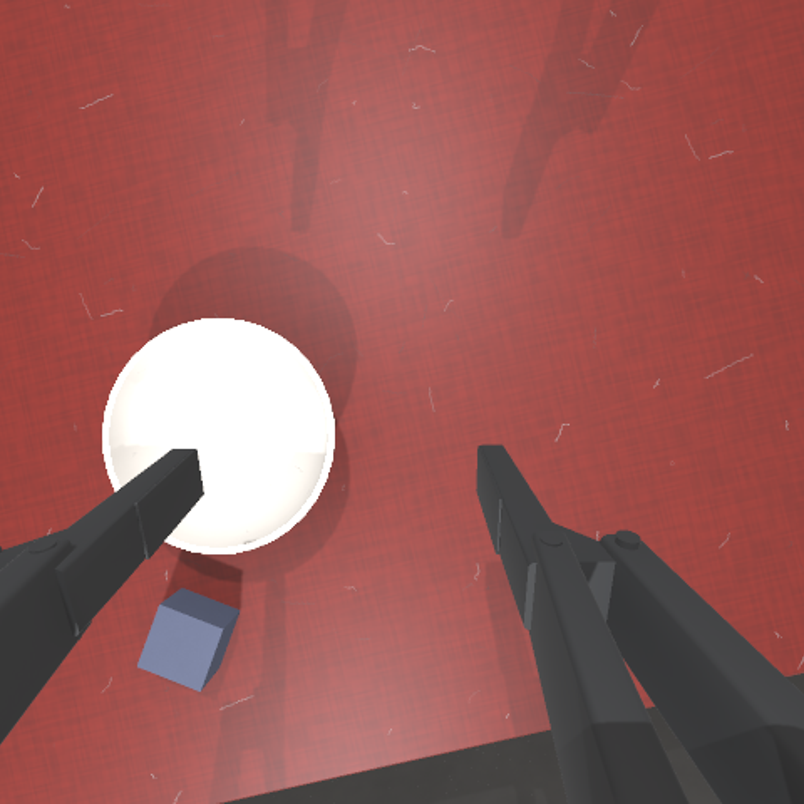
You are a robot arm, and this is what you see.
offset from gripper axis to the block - left by 8 centimeters / down by 11 centimeters
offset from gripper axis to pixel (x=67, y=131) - left by 16 centimeters / up by 13 centimeters
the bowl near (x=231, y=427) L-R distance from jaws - left by 7 centimeters
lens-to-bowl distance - 24 centimeters
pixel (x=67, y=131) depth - 25 centimeters
